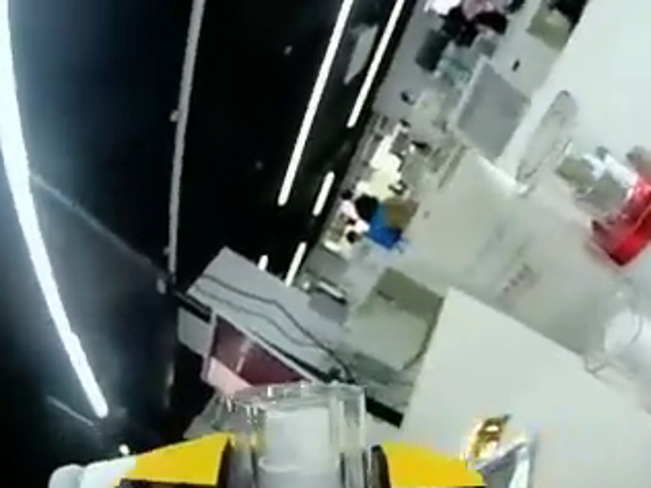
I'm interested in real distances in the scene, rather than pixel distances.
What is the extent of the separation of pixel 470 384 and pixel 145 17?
105.39 inches

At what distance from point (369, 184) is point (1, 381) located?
461.9cm

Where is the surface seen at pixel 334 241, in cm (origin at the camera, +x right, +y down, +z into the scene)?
(12.8, -2.7, 591.6)

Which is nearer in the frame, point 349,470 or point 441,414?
point 349,470

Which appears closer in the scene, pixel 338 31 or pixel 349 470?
pixel 349 470

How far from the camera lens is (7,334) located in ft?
7.483

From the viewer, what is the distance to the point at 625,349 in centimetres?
10.8

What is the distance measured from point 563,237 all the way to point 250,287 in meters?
5.007

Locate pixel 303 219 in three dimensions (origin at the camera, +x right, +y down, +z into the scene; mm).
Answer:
(-300, -346, 6116)

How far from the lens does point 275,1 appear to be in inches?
132.97

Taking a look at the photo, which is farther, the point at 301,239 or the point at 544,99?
the point at 301,239

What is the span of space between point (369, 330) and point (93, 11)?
3.523 m

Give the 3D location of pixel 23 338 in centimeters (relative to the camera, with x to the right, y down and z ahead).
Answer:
(-207.9, 66.8, 244.3)

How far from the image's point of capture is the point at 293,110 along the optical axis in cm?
483.7

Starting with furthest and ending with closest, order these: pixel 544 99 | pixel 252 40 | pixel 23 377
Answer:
pixel 252 40 → pixel 23 377 → pixel 544 99

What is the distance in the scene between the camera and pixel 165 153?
10.728 ft

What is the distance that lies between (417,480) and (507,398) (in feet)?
1.214

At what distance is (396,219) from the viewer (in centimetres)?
324.3

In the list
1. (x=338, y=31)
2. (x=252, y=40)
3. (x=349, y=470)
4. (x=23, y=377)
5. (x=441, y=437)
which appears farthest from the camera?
(x=338, y=31)

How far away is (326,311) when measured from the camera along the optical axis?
4645 millimetres

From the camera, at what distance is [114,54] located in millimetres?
2226

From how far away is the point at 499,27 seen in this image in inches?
129.06

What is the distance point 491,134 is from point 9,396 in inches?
140.40
